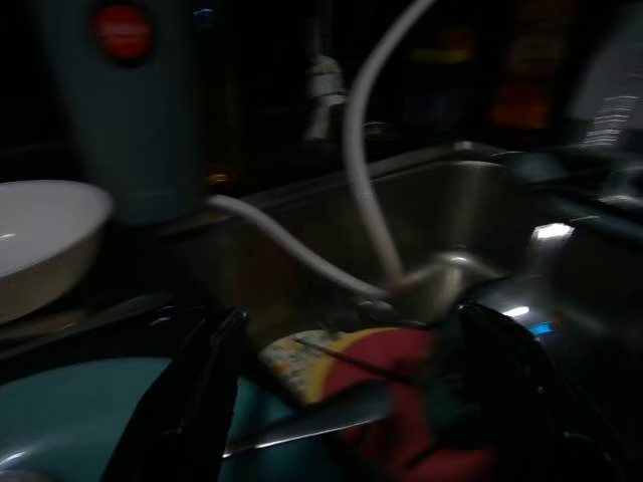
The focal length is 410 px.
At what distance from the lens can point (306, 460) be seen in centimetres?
15.5

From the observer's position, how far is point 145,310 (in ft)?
0.878

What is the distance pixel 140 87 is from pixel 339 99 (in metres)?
0.254

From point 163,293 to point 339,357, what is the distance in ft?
0.848

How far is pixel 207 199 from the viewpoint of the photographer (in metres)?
0.420

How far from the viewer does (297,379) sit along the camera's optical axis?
470 mm

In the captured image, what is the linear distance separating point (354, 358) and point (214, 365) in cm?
42.1

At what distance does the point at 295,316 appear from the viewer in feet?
1.742

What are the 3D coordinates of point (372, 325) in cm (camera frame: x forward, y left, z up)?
(57.2, -6.7, -11.7)

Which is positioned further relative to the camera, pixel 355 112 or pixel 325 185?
pixel 325 185

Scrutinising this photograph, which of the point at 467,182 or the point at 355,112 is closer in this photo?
the point at 355,112

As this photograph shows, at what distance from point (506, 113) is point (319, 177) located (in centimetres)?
35.5

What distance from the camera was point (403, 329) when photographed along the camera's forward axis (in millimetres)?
521

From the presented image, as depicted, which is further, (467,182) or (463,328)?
(467,182)

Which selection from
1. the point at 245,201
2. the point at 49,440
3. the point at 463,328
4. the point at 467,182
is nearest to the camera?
the point at 463,328

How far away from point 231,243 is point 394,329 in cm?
23.6

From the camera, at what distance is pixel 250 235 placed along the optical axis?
0.446 m

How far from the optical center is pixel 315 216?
50.8 cm

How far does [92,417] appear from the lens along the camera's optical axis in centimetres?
18.7

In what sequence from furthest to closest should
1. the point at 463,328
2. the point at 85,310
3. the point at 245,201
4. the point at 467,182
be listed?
1. the point at 467,182
2. the point at 245,201
3. the point at 85,310
4. the point at 463,328

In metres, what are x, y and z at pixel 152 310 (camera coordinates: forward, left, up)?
(0.268, 0.115, -0.045)

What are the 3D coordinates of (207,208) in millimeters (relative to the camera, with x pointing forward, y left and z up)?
(425, 123, 36)

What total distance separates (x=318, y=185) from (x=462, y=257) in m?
0.286
